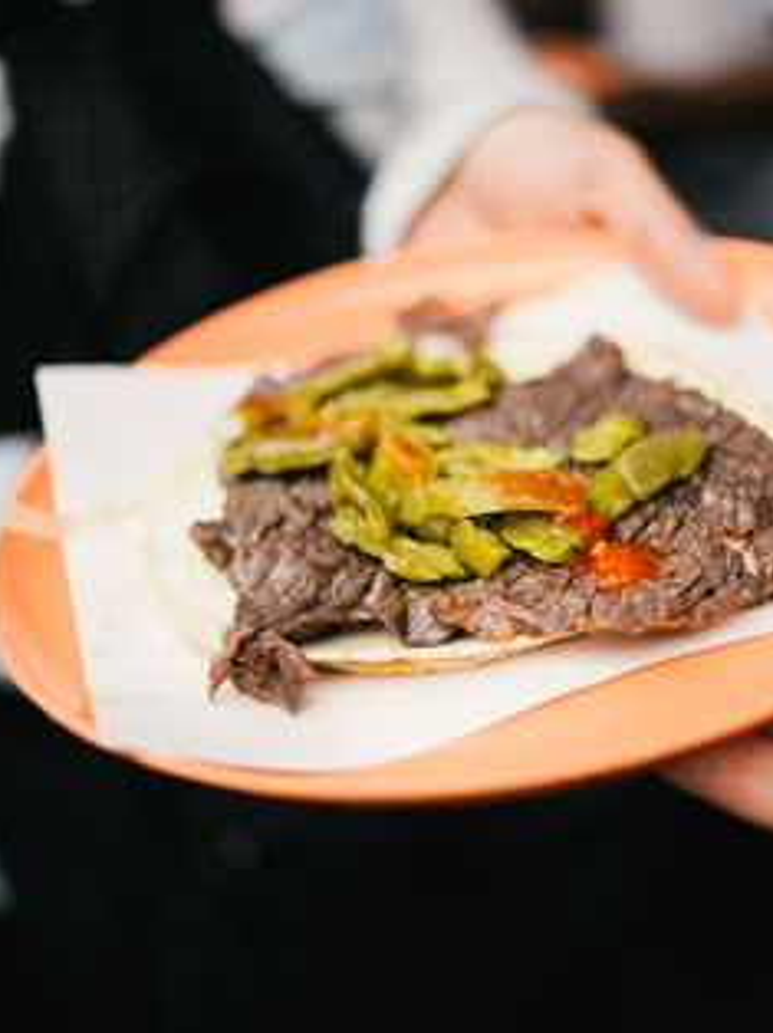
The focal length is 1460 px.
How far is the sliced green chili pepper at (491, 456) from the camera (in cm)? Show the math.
Endpoints: (438, 462), (560, 454)
Actual size ≈ 3.1 cm
Size in the image = √((560 - 438)² + (462 - 454)²) = 122 px
Depth = focal length · actual size / size in the image = 1460 · 3.1 / 122 = 37.1 cm
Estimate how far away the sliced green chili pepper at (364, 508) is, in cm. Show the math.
Endpoints: (334, 459), (385, 555)
Actual size ≈ 2.6 cm
Size in the image = √((385 - 334)² + (555 - 459)²) = 109 px
Depth = focal length · actual size / size in the image = 1460 · 2.6 / 109 = 34.8 cm
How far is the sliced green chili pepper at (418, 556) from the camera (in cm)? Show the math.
Endpoints: (381, 552), (468, 575)
Actual size ≈ 2.1 cm
Size in the image = √((468 - 381)² + (575 - 552)²) = 90 px
Depth = focal length · actual size / size in the image = 1460 · 2.1 / 90 = 34.1 cm
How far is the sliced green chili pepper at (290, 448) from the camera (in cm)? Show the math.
Endpoints: (220, 458), (376, 436)
Actual size ≈ 4.0 cm
Size in the image = √((376 - 220)² + (458 - 436)²) = 158 px
Depth = focal length · actual size / size in the image = 1460 · 4.0 / 158 = 37.0 cm
